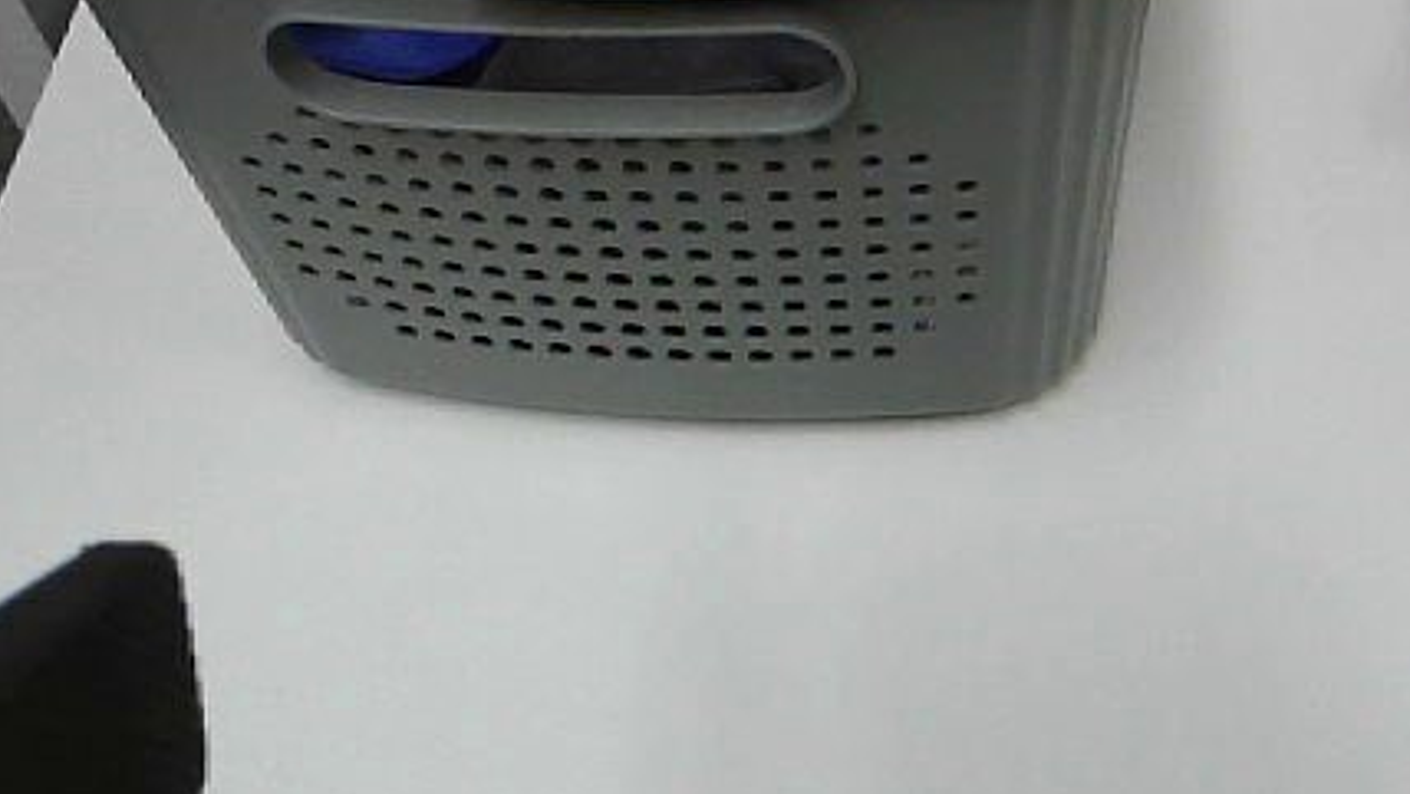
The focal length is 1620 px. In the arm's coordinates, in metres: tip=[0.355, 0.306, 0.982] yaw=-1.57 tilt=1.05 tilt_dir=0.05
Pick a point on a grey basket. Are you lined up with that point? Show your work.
Grey basket: at (736, 219)
Going straight down, the gripper lands: below the image
Gap right in the image ≈ -0.031 m
Gap up in the image ≈ 0.178 m
Image right, in the arm's axes = (cos(yaw), sin(yaw)) = (cos(-1.57), sin(-1.57)) = (0.001, -1.000)
Image up, in the arm's axes = (-sin(yaw), cos(yaw)) = (1.000, 0.001)
Move = gap right * image right + gap up * image up = -0.031 * (0.001, -1.000) + 0.178 * (1.000, 0.001) = (0.178, 0.031) m
Target = tip + move = (0.355, 0.306) + (0.178, 0.031) = (0.533, 0.337) m
Distance to move = sqrt(0.178^2 + 0.031^2) = 0.181 m
Lined up (within 0.02 m)? 0.181 >= 0.02, so no
